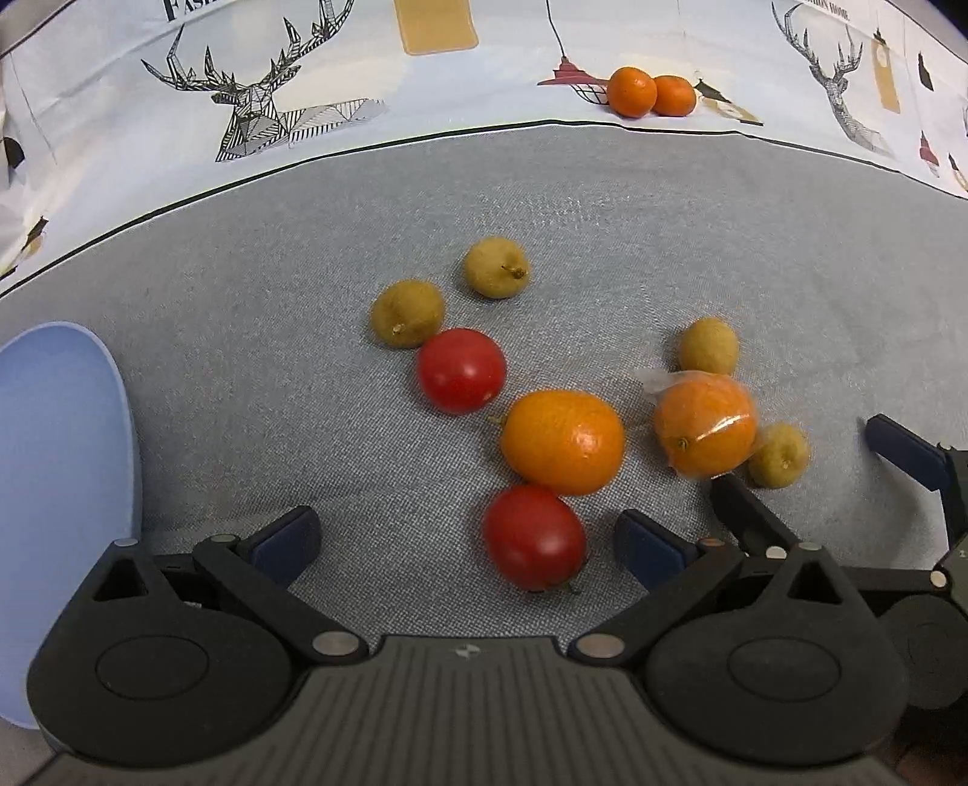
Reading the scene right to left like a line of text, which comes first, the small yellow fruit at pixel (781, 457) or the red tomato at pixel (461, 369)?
the small yellow fruit
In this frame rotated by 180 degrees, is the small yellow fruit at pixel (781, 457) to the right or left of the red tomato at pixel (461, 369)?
left
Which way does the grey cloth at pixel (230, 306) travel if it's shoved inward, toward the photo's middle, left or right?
right
